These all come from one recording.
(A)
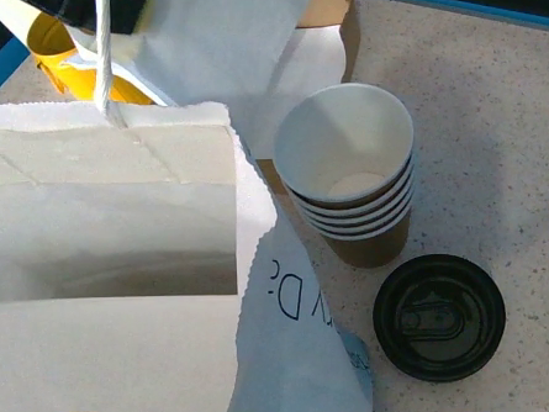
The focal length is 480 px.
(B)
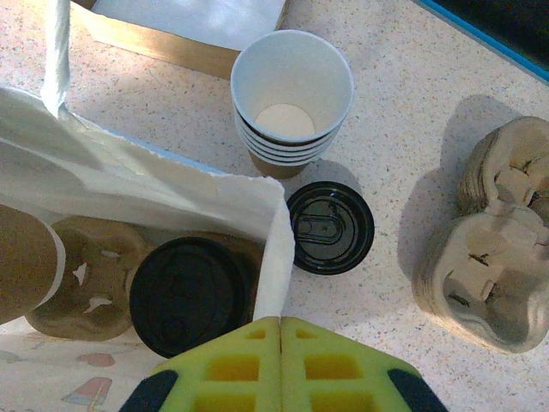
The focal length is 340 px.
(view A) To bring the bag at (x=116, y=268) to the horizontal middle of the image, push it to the right.
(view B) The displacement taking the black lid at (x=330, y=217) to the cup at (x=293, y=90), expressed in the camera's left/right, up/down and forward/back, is 2 in left, 5 in up and 1 in back.
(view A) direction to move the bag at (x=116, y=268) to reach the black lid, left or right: right
